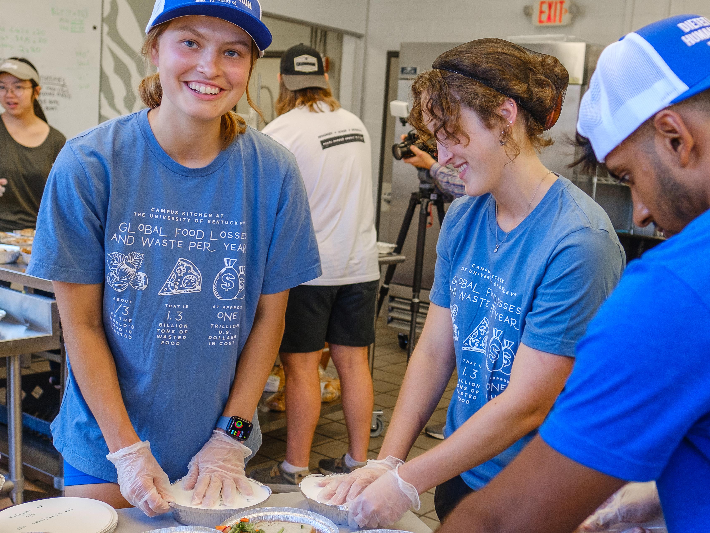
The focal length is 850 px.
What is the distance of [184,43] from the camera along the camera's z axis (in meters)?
1.66

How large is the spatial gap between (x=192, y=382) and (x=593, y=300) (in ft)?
2.66

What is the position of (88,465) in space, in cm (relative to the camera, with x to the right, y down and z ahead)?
(-52, 40, 174)

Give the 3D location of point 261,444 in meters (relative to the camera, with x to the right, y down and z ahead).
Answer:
(-0.40, 0.78, 3.78)

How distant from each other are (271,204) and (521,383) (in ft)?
2.18

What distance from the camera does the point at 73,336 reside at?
1.69 meters

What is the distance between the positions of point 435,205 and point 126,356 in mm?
4231

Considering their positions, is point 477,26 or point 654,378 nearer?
point 654,378

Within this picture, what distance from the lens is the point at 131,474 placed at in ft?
5.28

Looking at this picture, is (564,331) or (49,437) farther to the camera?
(49,437)

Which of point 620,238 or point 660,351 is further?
point 620,238

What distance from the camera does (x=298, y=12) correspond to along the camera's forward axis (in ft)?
23.3

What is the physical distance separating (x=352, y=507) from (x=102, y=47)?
5.13 metres

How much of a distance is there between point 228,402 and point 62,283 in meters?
0.41

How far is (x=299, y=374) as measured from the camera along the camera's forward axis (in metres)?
3.50

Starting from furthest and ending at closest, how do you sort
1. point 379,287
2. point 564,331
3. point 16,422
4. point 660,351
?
point 379,287
point 16,422
point 564,331
point 660,351

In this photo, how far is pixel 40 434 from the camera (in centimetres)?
381

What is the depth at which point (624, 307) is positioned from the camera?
0.75 meters

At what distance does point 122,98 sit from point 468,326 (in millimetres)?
5050

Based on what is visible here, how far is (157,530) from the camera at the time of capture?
148 cm

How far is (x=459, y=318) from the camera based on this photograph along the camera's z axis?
5.53 ft

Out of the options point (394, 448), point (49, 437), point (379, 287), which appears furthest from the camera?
point (379, 287)

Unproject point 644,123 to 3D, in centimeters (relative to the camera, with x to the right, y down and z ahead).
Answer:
(31, -15, 89)
